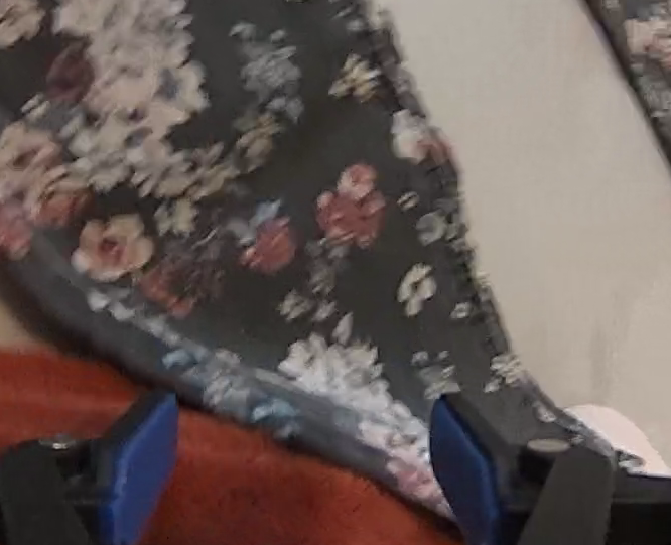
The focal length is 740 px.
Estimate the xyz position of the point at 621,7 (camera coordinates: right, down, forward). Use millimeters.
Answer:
(144, -130, 344)

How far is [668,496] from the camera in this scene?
0.087 meters

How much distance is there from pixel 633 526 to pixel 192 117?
175 mm

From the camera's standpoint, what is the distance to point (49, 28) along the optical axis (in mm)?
200

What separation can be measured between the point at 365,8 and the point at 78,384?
0.162m

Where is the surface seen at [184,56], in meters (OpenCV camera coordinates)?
(-0.046, -0.065, 0.221)

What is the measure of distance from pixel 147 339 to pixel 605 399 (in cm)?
21.9

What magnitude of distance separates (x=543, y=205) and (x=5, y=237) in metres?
0.213

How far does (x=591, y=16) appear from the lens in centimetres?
33.4

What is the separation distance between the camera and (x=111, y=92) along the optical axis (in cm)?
21.0

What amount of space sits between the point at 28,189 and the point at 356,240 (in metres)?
0.110

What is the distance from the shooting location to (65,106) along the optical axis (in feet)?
0.670

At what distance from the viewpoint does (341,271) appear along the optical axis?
0.831 feet

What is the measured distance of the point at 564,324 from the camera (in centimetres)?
31.5

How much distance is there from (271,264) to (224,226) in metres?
0.020

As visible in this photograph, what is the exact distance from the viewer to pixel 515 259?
11.77 inches

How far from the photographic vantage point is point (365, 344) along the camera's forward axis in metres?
0.259

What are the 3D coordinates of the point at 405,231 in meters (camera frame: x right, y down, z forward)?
(0.025, -0.015, 0.268)
